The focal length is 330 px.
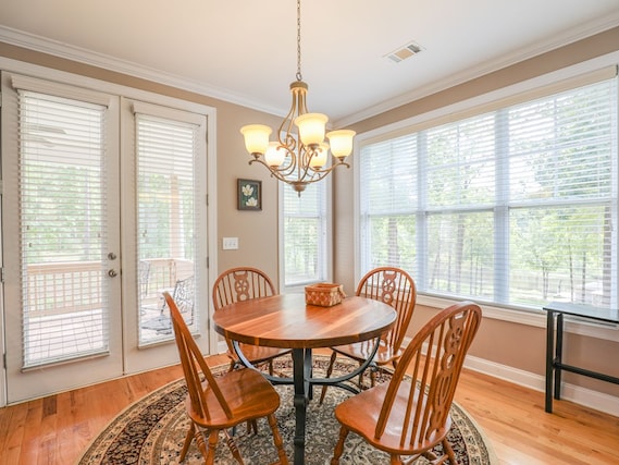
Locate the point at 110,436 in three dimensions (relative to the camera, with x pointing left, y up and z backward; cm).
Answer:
(121, -123, -200)

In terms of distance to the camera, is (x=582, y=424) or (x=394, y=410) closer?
(x=394, y=410)

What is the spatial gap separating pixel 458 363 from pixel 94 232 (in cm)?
276

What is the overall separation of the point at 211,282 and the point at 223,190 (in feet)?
3.08

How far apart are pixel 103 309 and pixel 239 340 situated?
185cm

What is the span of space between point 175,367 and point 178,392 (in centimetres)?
55

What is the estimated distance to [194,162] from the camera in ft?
10.5

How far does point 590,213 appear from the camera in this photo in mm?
2293

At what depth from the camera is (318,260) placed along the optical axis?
4194mm

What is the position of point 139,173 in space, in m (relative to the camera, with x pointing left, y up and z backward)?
(1.48, 0.51, -2.88)

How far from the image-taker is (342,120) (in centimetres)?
415

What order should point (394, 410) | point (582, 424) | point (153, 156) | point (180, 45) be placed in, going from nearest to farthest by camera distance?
point (394, 410), point (582, 424), point (180, 45), point (153, 156)

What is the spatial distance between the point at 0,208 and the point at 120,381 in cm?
158

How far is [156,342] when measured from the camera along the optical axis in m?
2.96

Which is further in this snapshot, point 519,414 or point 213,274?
point 213,274

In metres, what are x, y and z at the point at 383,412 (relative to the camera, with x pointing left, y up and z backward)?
(-0.28, -0.67, -1.23)

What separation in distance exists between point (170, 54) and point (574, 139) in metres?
3.13

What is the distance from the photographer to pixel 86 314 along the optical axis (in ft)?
8.68

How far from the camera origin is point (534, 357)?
101 inches

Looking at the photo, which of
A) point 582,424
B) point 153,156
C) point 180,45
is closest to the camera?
point 582,424

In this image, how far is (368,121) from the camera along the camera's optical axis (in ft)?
12.7

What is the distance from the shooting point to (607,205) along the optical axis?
222cm
